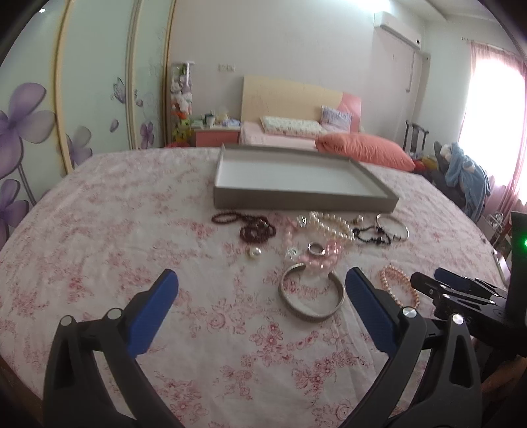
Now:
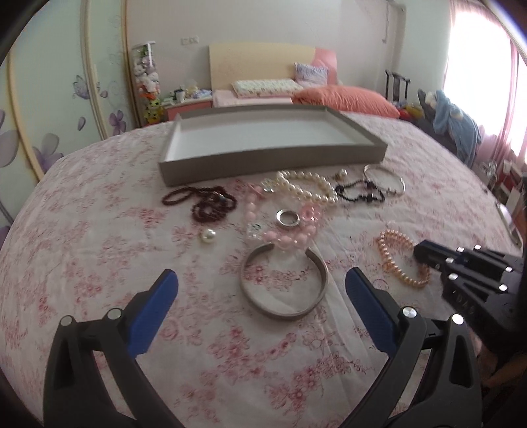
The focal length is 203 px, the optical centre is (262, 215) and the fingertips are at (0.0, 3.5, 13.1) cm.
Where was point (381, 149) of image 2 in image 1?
[393, 201]
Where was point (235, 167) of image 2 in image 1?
[275, 202]
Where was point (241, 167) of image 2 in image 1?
[279, 203]
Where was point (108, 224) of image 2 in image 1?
[157, 228]
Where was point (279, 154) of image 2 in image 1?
[311, 198]
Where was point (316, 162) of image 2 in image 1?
[339, 207]
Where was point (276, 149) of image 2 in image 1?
[309, 193]
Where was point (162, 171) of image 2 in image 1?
[214, 194]
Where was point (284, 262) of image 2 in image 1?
[312, 280]
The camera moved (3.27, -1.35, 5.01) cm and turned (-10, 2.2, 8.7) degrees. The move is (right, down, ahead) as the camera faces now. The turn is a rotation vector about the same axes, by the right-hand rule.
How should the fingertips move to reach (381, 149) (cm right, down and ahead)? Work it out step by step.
In image 1: (393, 201)
Lens distortion: too large to triangulate
Estimated depth ≈ 25.8 cm
Right of the camera ≈ 18.0 cm
Down from the camera ≈ -10.0 cm
From the fingertips = (right, down, depth) - fingertips = (18.0, -10.0, 25.8) - (0.0, 3.5, 13.1) = (18.0, -13.5, 12.7) cm
Between the fingers? no
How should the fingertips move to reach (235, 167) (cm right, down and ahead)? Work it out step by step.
In image 1: (275, 202)
Lens distortion: small
With the camera's turn undone = (275, 202) rotated by (10, -2.2, -8.7) degrees = (263, 165)
Shift in x = 263 - 235 = 28 px
Pixels from centre = 263 - 262 = 1 px
Depth = (focal length × move right - pixels from centre × move ahead) / shift = (203 × 3.27 - 1 × 5.01) / 28 = (663.81 - 5.01) / 28 = 658.8 / 28 = 23.5 cm
Right of the camera = (x - centre x) × depth / focal length = (235 - 262) × 23.5 / 203 = -3.1 cm
Down from the camera = (y - centre y) × depth / focal length = (167 - 215) × 23.5 / 203 = -5.6 cm
From the fingertips = (right, down, depth) - fingertips = (-3.1, -5.6, 23.5) - (0.0, 3.5, 13.1) = (-3.1, -9.1, 10.4) cm
Between the fingers? no
